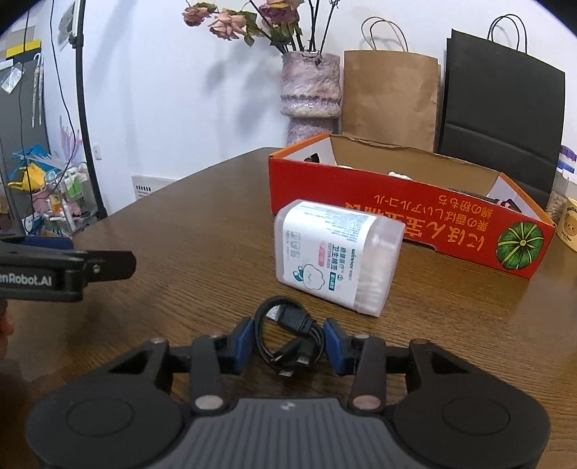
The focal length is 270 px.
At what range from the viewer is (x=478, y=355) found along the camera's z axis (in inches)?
5.87

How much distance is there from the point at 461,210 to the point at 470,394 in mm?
224

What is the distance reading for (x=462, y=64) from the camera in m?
0.309

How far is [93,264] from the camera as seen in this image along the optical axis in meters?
0.117

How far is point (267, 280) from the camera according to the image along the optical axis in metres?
0.221

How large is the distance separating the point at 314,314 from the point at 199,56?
87.1 centimetres

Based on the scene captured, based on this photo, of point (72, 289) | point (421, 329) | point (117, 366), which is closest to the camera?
point (117, 366)

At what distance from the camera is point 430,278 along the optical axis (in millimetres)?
222

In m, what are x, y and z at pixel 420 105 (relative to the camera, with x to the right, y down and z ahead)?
(0.263, -0.310, 0.426)

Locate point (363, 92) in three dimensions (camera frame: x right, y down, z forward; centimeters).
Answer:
(15.8, -35.8, 47.6)

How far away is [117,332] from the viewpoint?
0.167 m

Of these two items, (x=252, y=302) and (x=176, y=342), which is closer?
(x=176, y=342)

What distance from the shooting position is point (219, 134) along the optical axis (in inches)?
30.14

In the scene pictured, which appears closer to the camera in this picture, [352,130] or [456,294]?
[456,294]

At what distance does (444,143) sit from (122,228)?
0.551m

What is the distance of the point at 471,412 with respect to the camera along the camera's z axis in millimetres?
44

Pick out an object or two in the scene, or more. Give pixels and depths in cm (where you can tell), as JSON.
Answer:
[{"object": "coiled black USB cable", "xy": [289, 334]}, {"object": "open red cardboard box", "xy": [408, 220]}, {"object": "white plastic cotton-swab box", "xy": [335, 254], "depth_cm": 16.7}, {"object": "wooden table", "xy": [202, 231], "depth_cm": 29.1}]

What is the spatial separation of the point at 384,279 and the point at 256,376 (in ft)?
0.316
